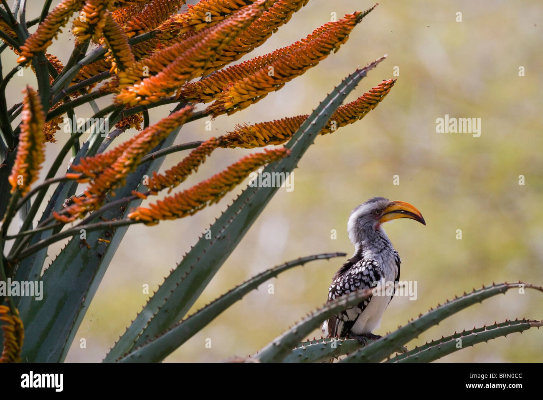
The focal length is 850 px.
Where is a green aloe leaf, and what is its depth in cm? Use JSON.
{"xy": [224, 233], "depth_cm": 117.6}
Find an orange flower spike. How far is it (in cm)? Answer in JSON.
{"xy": [255, 65], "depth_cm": 126.8}
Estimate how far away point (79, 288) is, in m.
1.246
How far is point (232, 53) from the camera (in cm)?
122.8
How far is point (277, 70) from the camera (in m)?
1.210
